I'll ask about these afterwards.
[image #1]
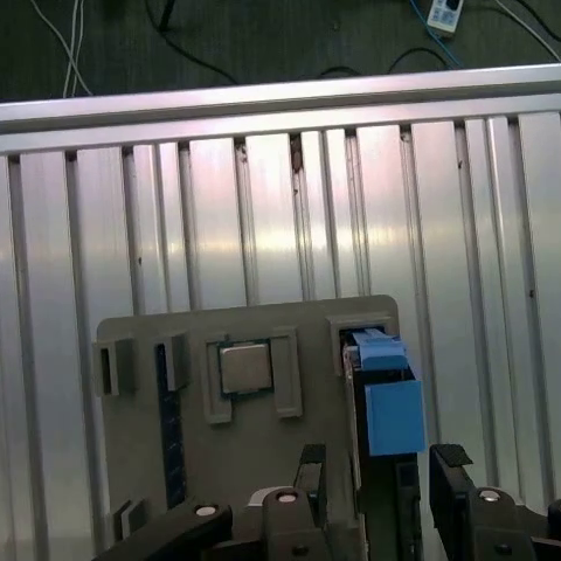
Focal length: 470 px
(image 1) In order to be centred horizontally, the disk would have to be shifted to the left.
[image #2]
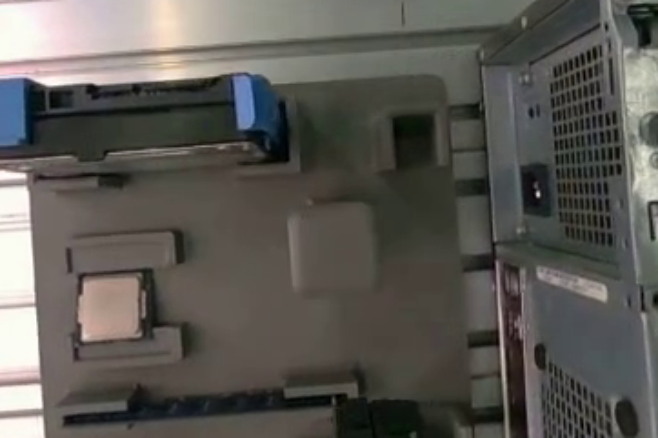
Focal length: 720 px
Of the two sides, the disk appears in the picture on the left.
